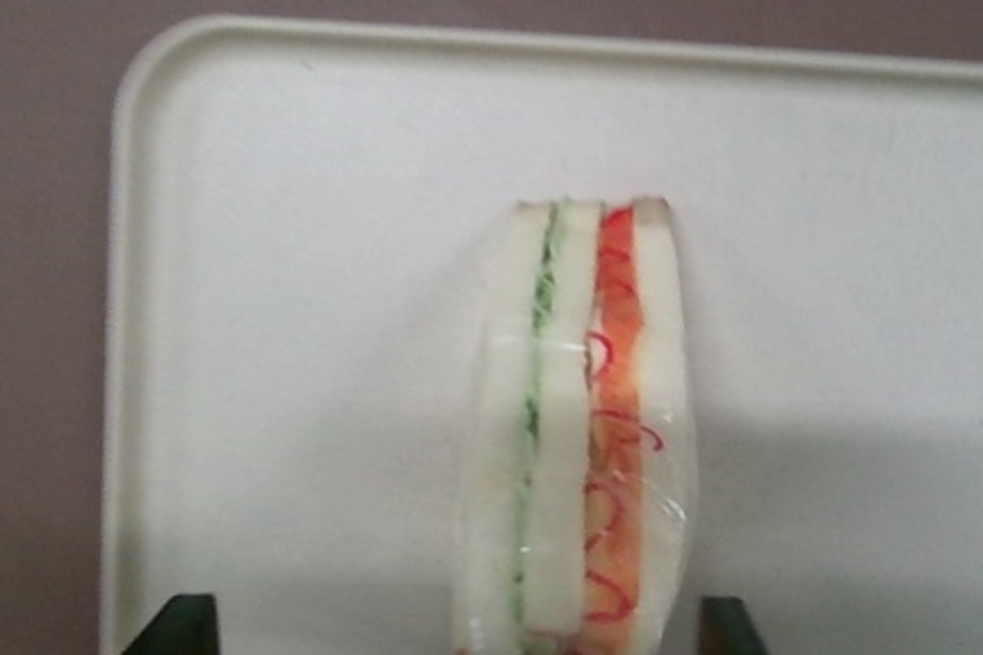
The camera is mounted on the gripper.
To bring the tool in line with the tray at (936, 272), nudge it right.
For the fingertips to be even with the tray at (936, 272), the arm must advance 0.114 meters.
